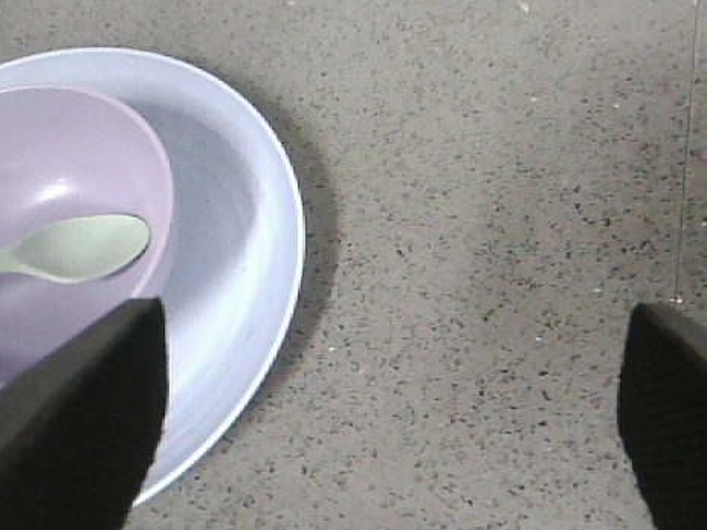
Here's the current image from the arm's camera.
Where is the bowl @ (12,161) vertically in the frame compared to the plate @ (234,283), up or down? Up.
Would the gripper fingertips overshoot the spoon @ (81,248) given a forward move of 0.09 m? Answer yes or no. No.
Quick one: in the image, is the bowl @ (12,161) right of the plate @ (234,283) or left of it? Left.
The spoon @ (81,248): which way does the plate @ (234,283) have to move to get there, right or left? Left.
